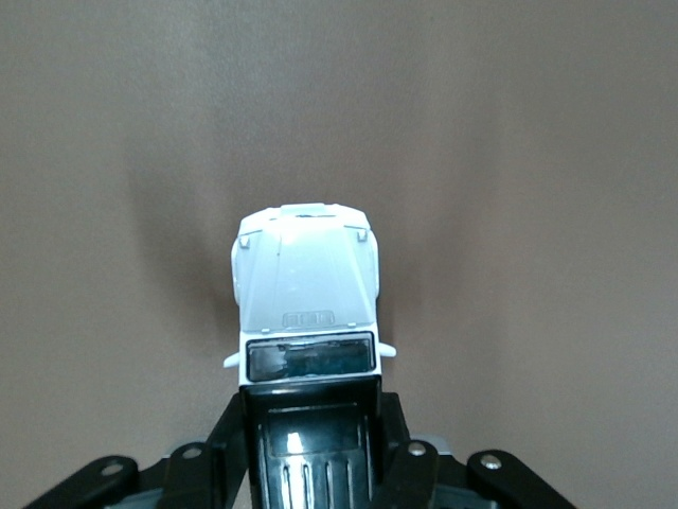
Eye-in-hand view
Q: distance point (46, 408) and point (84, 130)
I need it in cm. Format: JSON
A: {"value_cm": 10.7}
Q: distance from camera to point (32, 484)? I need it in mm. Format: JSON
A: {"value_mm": 162}
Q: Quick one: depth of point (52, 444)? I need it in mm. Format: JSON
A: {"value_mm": 160}
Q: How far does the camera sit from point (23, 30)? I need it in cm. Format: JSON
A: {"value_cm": 13.6}
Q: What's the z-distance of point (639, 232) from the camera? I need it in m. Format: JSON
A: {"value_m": 0.178}
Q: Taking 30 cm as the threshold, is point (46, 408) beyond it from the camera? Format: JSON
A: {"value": false}
